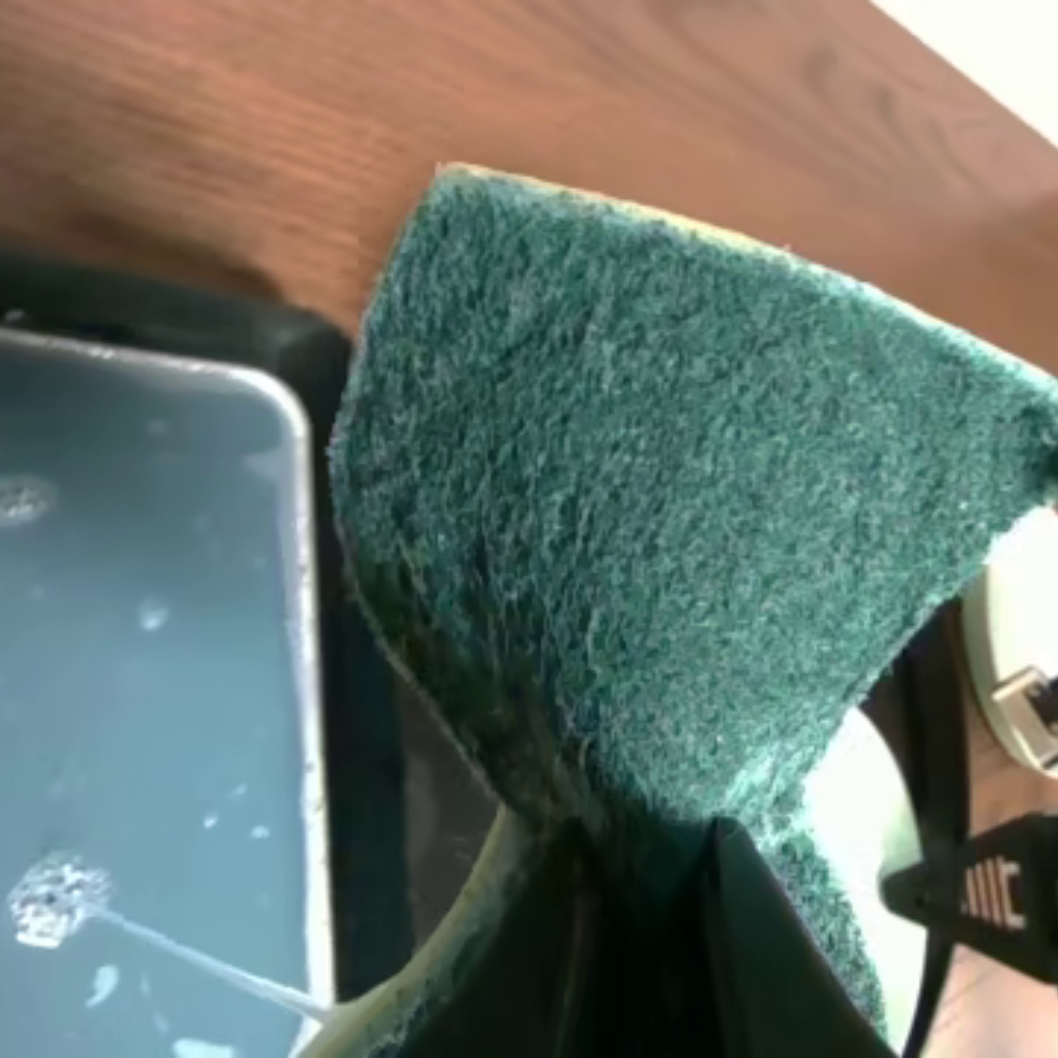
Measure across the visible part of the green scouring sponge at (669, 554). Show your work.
True span ~ 5.6 cm
Edge pixels: (538, 825), (810, 265)
Span in pixels = sqrt((810 - 538)**2 + (825 - 265)**2) = 623 px
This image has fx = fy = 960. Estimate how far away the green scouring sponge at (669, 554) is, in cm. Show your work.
Depth = focal length * true span / span in pixels = 960 * 5.6 / 623 = 8.6 cm
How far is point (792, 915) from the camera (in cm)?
7.2
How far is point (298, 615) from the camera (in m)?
0.274
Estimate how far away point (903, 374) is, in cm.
8.3
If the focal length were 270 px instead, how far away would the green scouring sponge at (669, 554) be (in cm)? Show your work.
Depth = focal length * true span / span in pixels = 270 * 5.6 / 623 = 2.4 cm
